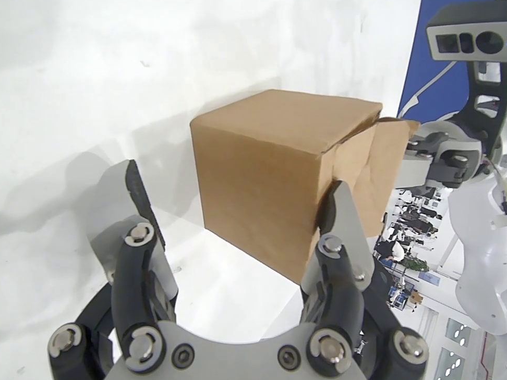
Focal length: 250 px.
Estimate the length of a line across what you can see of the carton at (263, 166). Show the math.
True size ≈ 12.8 cm
Edges: (192, 140), (384, 210)
Size in pixels = √((384 − 192)² + (210 − 140)²) = 204 px
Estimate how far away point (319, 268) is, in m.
0.085
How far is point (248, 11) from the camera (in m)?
0.148
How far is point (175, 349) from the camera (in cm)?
6.1
